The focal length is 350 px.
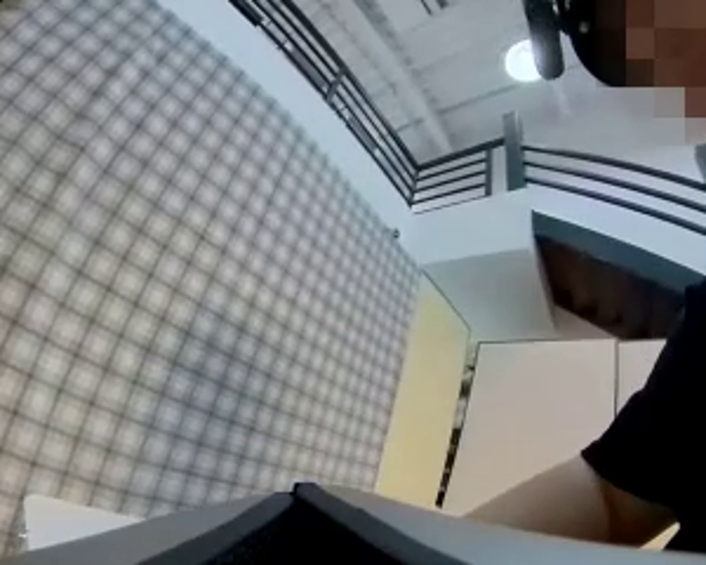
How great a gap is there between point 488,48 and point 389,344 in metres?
4.46

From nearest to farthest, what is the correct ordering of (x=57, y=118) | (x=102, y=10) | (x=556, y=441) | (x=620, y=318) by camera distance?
(x=57, y=118)
(x=102, y=10)
(x=556, y=441)
(x=620, y=318)

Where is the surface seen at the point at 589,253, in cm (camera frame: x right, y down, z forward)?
(195.7, -27.0, 276.8)

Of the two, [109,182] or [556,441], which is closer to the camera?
[109,182]

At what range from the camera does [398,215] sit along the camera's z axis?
350.4cm

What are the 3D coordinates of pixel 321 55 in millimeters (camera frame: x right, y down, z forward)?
(-232, -2078, 2997)

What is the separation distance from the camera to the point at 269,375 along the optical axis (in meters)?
1.04

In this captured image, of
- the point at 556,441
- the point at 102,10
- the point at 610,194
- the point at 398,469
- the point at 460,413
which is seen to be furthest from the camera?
the point at 610,194

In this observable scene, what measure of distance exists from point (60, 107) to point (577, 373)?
2.77 meters

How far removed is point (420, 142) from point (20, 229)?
5.23m

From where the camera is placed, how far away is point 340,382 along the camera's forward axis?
1320 mm

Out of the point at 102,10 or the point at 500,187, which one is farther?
the point at 500,187

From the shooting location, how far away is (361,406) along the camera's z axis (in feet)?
4.66

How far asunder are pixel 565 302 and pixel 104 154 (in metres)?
4.21

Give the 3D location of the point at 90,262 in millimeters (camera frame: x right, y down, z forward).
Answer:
(-588, -58, 674)

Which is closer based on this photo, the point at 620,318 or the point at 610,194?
the point at 610,194

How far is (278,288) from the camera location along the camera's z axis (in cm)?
111.8

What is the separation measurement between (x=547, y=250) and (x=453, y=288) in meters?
0.92

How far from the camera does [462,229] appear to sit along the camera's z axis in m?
3.22

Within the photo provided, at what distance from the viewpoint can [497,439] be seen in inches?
83.38

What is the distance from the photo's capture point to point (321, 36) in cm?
300.3

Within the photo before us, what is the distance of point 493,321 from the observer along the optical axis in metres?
3.61

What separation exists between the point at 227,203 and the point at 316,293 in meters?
0.45
